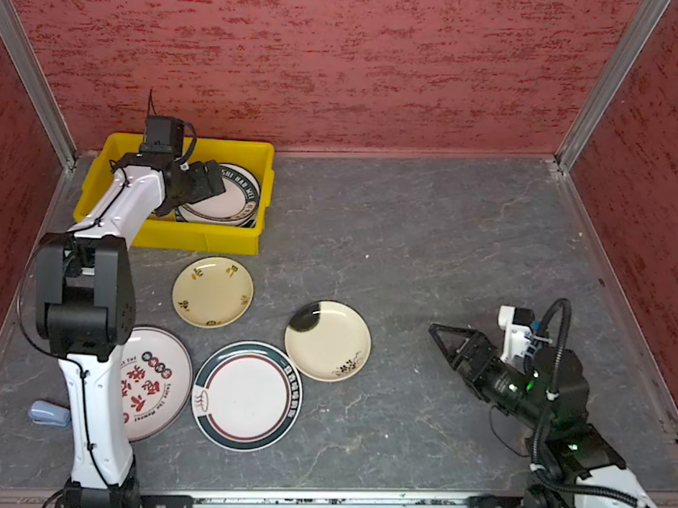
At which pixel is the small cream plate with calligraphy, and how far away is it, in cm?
(211, 292), 99.4 cm
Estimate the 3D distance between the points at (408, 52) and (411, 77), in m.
0.060
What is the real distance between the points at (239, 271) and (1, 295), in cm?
46.0
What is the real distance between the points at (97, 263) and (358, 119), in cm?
75.2
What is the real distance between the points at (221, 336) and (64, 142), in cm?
63.0
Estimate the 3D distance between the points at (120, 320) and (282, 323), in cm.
43.6
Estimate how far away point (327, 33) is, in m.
1.024
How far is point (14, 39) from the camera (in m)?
1.015
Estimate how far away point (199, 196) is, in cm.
93.6
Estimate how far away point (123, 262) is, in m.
0.576
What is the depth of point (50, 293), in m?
0.573
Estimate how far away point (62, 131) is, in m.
1.214
